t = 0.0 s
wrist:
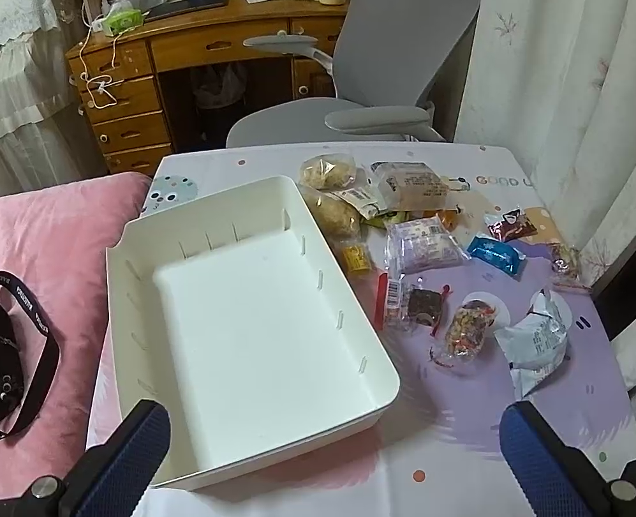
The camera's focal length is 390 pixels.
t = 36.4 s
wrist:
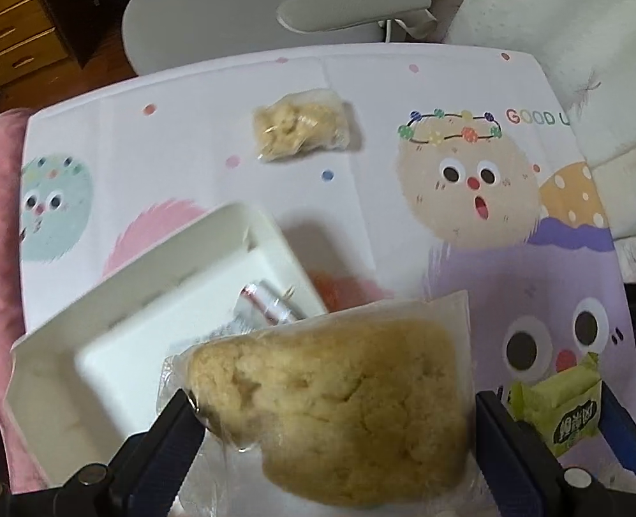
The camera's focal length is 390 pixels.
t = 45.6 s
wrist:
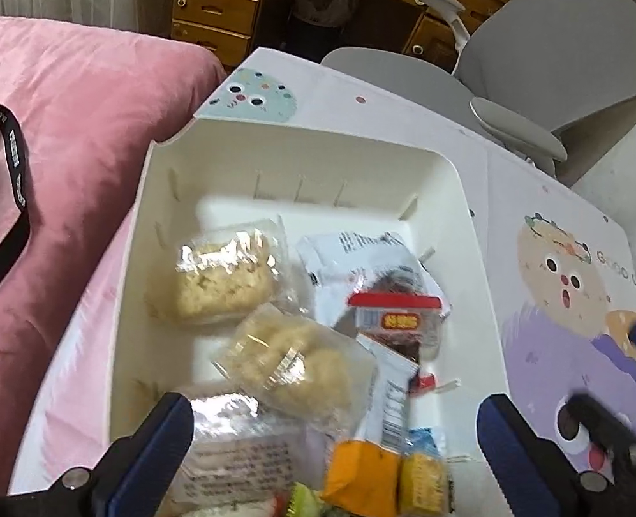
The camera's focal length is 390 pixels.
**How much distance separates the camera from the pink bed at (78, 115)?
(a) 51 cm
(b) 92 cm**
(a)

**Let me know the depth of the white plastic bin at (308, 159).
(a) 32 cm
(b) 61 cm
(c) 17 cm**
(a)

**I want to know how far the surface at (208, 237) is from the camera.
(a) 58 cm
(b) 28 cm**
(b)

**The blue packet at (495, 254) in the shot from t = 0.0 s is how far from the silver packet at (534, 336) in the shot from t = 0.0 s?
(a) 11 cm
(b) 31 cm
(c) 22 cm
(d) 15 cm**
(d)

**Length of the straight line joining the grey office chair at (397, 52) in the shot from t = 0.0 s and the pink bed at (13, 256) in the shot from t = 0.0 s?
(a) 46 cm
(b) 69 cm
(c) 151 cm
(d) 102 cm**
(d)

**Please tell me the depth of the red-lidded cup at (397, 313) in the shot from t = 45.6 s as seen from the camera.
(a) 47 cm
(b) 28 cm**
(b)

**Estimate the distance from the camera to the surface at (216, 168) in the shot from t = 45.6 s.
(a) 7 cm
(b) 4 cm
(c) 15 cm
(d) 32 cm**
(d)

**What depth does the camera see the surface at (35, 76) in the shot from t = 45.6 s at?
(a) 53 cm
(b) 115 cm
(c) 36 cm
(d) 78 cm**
(a)

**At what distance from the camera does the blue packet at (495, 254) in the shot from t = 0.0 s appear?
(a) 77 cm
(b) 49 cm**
(b)

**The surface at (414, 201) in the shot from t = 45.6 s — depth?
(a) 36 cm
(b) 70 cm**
(a)

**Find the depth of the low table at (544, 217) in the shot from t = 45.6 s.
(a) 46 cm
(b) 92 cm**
(a)

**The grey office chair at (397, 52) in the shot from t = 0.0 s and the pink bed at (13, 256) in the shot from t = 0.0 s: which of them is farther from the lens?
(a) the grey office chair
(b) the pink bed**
(a)

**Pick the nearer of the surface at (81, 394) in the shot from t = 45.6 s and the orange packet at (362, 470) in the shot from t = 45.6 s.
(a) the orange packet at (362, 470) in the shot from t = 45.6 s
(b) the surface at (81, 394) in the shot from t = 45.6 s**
(a)

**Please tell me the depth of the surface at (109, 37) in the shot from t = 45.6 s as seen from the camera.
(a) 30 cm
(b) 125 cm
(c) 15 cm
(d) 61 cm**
(d)

